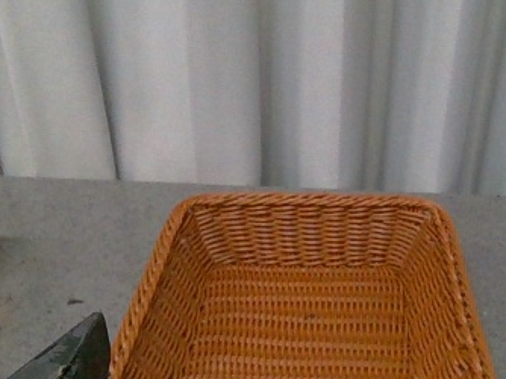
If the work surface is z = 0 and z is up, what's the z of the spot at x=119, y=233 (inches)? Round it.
0
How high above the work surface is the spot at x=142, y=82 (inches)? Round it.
5
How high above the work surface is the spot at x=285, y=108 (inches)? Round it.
4
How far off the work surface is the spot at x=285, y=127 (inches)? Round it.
3
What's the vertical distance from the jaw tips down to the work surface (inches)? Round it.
11
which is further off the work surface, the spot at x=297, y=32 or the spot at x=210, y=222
spot at x=297, y=32
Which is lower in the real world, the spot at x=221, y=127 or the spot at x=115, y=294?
spot at x=115, y=294
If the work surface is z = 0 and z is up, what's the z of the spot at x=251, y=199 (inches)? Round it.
3
